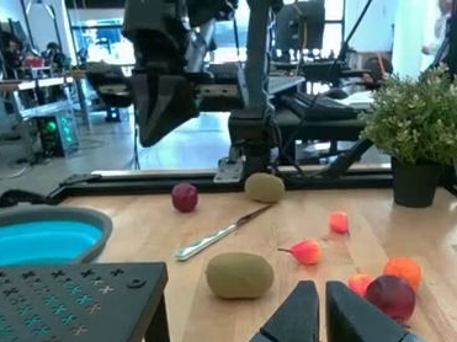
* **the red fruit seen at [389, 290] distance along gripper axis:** 22cm.
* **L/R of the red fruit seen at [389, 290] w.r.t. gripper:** Right.
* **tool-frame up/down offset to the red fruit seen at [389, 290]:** Down by 12cm.
